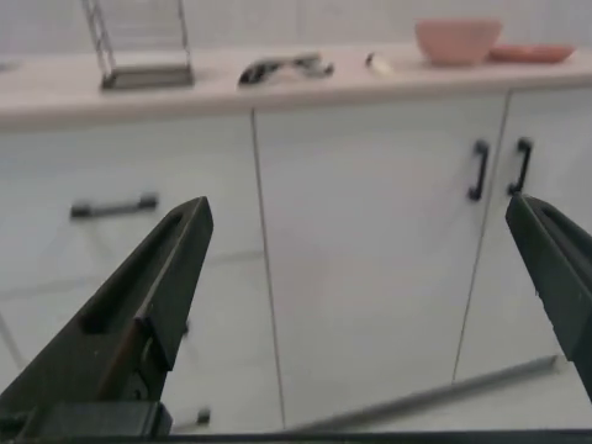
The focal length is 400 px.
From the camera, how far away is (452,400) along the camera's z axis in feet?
3.25

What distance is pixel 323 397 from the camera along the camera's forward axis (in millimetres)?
848

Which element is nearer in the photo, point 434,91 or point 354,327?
point 434,91

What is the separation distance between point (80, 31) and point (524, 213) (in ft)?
3.64

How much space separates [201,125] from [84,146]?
0.14 m

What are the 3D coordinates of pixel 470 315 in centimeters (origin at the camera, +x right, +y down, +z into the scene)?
(38.0, 20.3, 84.6)

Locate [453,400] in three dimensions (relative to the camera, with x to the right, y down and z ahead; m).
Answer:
(0.402, 0.456, 0.991)

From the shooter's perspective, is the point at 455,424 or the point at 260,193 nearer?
the point at 260,193

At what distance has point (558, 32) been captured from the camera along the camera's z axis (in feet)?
4.02

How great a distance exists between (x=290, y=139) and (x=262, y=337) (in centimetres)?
36.2

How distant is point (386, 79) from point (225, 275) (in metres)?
0.38

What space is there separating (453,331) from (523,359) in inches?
11.60

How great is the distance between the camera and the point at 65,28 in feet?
3.14

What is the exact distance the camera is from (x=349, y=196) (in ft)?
2.08

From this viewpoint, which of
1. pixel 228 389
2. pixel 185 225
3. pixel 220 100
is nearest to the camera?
pixel 185 225

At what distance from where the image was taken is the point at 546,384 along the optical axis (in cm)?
101.1

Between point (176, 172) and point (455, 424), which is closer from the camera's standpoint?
point (176, 172)

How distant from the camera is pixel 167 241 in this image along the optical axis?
10.7cm

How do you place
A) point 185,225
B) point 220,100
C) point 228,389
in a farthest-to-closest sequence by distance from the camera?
1. point 228,389
2. point 220,100
3. point 185,225

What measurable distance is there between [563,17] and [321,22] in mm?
803

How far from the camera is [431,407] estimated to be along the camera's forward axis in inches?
38.52

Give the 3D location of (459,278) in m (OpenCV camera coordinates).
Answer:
(0.327, 0.112, 0.781)

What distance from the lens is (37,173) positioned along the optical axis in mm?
526
